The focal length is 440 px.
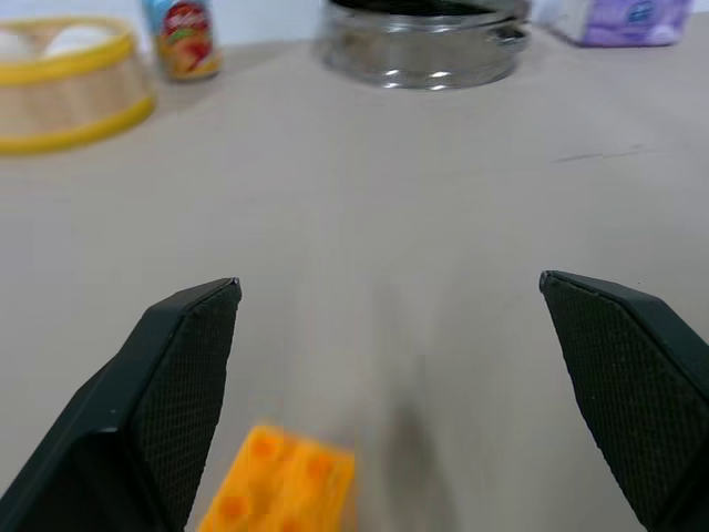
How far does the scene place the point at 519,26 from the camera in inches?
17.57

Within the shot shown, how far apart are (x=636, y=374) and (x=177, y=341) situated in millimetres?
73

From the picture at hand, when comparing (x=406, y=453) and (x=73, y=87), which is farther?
(x=73, y=87)

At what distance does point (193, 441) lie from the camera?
71mm

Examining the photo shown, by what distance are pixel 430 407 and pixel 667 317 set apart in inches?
4.54

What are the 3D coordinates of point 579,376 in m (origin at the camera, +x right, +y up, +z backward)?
(0.045, -0.023, -0.087)

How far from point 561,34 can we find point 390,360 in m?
0.589

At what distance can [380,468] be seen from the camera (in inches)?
6.16

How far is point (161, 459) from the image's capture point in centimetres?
6.1

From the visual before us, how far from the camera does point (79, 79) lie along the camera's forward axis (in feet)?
1.114

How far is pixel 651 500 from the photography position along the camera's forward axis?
0.216 feet

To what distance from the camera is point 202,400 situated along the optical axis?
7.6 cm

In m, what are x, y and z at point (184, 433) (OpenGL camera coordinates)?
(-0.027, -0.027, -0.068)

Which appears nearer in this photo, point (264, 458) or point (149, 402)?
point (149, 402)

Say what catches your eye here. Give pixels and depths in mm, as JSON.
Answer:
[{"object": "cube", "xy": [281, 487], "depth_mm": 124}]

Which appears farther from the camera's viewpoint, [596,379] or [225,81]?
[225,81]

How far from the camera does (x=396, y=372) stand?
187 millimetres

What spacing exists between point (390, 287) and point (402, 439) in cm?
8.3
